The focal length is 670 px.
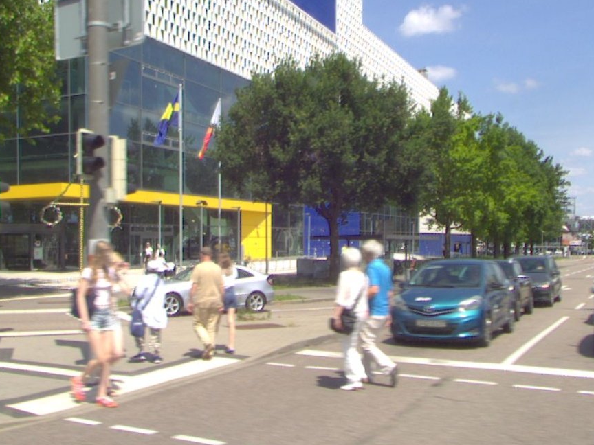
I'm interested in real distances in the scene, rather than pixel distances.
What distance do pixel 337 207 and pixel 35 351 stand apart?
24.1 m

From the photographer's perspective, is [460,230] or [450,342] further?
[460,230]

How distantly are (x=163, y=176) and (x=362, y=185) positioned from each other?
116 feet

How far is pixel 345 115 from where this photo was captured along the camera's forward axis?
93.6ft

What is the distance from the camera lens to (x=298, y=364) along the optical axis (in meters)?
9.92

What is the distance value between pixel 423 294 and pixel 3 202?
8.35 metres

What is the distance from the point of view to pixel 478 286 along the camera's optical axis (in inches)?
522

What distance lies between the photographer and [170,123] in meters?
36.1

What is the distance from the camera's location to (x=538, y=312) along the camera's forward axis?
19.9 meters

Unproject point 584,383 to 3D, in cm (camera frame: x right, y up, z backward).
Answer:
(352, -192, -850)

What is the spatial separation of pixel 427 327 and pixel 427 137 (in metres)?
20.4

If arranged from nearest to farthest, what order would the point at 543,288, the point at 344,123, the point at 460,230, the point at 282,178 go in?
the point at 543,288 < the point at 344,123 < the point at 282,178 < the point at 460,230

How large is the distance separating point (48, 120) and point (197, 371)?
18749 millimetres

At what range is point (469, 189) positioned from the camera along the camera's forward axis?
57.2 m

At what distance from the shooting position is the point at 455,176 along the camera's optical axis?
5421cm

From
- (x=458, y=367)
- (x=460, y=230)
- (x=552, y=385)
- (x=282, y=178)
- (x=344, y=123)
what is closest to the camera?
(x=552, y=385)

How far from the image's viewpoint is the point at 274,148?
2994 cm

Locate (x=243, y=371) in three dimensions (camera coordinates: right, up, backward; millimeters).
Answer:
(-754, -2007, -9340)

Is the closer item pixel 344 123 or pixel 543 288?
pixel 543 288

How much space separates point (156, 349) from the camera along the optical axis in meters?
9.98

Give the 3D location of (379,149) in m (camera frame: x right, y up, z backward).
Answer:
(3.58, 3.10, -30.35)

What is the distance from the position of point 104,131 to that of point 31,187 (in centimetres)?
3331

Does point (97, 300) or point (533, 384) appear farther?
point (533, 384)
